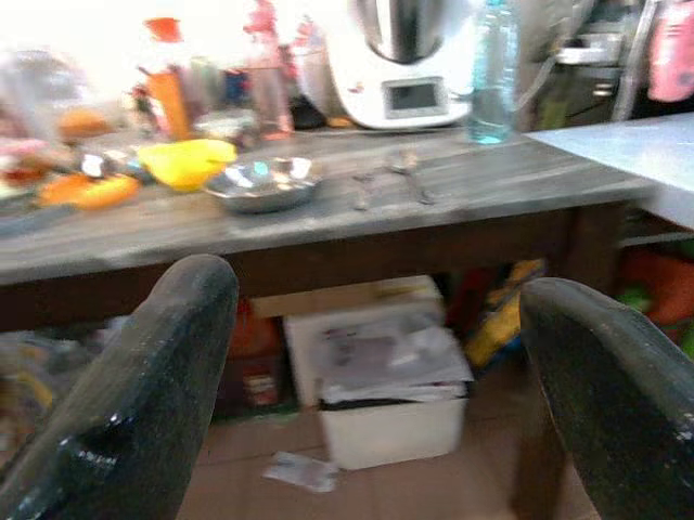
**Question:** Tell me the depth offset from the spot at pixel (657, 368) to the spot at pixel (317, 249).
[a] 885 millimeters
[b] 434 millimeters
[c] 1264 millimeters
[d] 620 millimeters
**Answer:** b

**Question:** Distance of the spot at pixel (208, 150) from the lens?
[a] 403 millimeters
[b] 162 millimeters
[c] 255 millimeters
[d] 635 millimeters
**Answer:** d

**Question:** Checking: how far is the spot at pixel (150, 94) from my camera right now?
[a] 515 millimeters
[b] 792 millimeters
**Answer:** b

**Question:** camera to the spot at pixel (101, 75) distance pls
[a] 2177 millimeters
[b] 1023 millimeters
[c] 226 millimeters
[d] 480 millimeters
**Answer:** b

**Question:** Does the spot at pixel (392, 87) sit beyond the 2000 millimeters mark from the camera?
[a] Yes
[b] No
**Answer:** b

